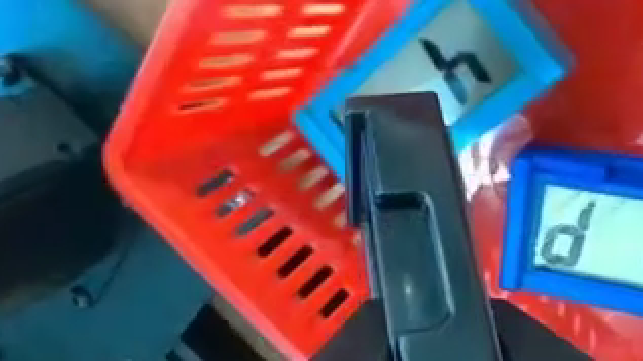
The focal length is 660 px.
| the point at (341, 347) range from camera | 8 centimetres |
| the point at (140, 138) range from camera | 15 centimetres |
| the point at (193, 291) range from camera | 21 centimetres |
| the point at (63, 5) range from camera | 19 centimetres |
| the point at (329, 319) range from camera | 16 centimetres |
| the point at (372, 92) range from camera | 16 centimetres |
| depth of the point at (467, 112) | 15 centimetres |
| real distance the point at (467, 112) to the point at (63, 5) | 12 centimetres |
